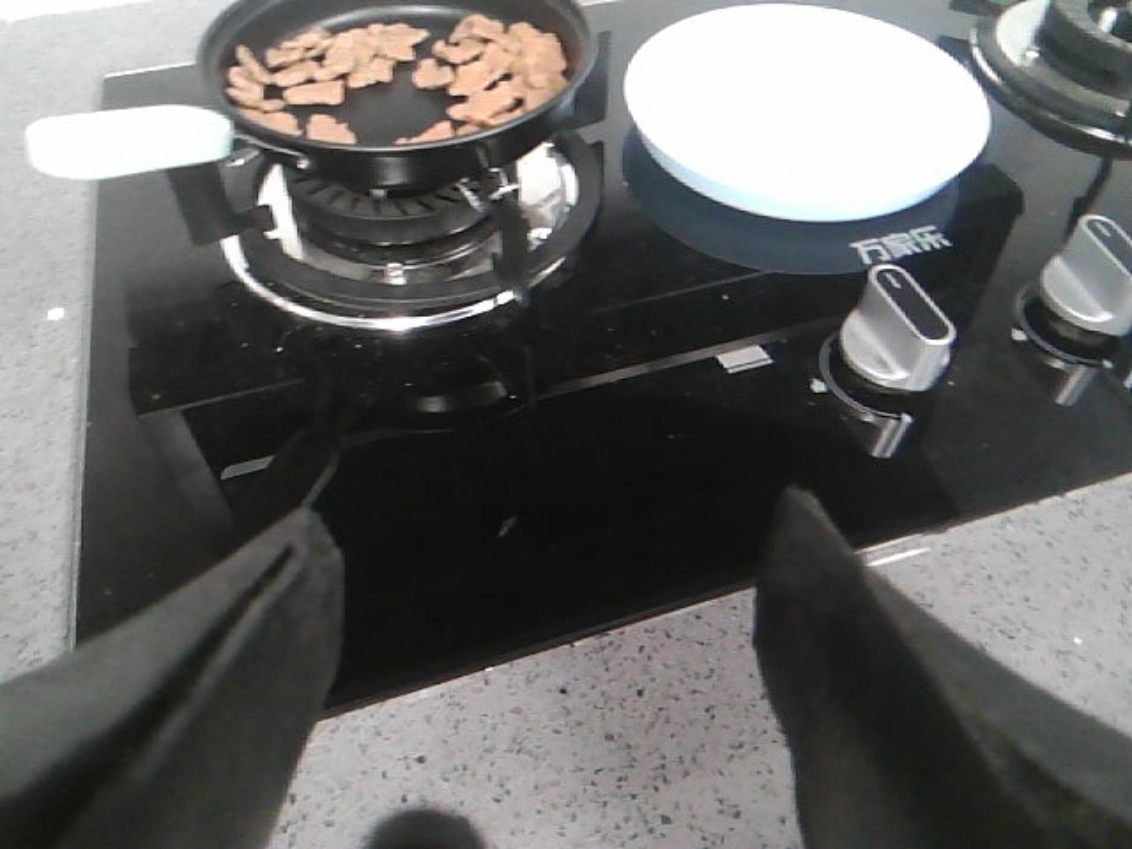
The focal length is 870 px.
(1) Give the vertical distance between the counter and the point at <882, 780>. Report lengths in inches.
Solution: 7.4
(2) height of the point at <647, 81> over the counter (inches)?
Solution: 0.9
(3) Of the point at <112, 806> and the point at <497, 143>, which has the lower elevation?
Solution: point at <497, 143>
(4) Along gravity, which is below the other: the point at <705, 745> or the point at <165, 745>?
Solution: point at <705, 745>
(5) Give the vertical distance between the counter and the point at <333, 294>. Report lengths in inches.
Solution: 0.7
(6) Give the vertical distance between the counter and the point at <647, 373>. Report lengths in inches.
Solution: 0.0
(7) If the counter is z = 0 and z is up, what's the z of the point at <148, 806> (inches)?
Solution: 7.9
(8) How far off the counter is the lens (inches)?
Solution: 10.8
